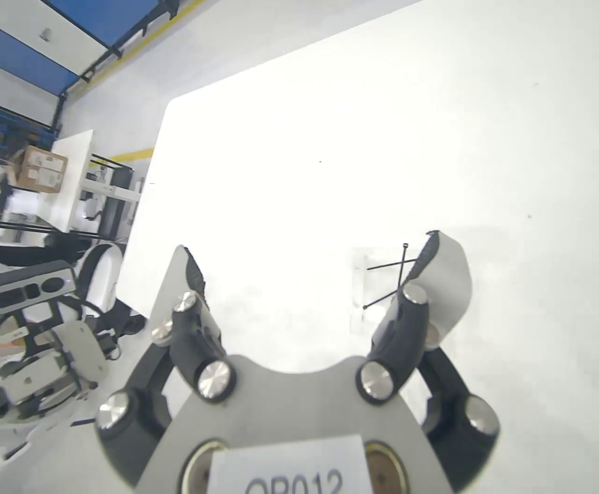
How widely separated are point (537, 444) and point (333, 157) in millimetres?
361

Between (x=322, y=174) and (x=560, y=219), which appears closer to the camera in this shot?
(x=560, y=219)

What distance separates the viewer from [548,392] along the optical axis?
0.174 m

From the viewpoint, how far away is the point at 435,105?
259mm

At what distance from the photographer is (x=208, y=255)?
415 millimetres

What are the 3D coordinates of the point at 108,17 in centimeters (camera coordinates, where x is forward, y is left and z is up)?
(204.5, 205.7, 214.0)

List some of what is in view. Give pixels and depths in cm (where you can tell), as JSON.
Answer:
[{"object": "clear sheet", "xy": [358, 281]}, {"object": "table", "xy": [328, 141], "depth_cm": 32.8}]

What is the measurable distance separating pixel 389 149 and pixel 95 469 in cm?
322.5

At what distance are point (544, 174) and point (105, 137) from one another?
11.847ft

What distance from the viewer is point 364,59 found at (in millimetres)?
322

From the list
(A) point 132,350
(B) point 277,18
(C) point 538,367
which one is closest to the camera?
(C) point 538,367

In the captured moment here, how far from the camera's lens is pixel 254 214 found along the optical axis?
0.375 metres

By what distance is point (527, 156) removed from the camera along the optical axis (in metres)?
0.206

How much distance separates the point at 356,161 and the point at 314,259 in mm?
155

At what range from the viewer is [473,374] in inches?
7.85

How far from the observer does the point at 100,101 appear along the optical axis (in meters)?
2.605

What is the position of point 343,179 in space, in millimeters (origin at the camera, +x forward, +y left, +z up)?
(305, -42, 76)

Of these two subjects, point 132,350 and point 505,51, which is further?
point 132,350
